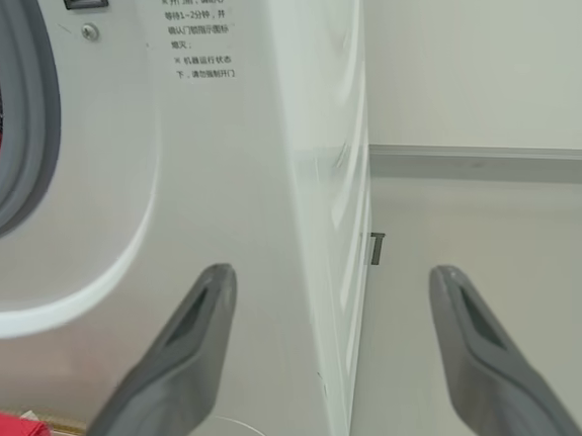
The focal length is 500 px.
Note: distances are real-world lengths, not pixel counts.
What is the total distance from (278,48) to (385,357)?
44.4 cm

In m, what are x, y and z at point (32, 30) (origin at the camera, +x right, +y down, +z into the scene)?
(-0.129, -0.093, 0.264)

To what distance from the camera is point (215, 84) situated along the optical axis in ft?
0.797

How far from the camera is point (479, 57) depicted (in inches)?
29.42

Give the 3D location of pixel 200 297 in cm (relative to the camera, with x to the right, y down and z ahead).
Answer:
(-1.8, 1.6, 9.8)

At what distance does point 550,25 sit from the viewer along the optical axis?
700mm

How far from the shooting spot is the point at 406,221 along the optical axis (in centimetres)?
83.0

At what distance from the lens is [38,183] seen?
0.315 metres

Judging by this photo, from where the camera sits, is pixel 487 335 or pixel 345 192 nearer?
pixel 487 335

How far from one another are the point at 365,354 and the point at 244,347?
29.1 cm

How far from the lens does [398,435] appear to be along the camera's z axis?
1.620 ft

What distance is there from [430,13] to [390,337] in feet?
1.509

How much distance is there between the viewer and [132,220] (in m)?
0.313

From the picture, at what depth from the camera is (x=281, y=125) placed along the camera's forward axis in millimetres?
250

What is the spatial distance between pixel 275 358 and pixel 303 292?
0.067 metres

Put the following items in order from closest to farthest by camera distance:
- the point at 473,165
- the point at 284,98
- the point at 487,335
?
the point at 487,335
the point at 284,98
the point at 473,165

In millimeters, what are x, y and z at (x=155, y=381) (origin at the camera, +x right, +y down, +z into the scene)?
(-22, 26, 77)

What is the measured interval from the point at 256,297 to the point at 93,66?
0.514ft

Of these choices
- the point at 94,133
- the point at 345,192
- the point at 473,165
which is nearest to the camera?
the point at 94,133

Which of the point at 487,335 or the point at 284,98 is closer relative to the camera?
the point at 487,335

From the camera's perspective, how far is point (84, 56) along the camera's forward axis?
26.5 centimetres

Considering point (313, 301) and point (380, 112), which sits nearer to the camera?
point (313, 301)

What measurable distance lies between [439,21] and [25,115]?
0.615m
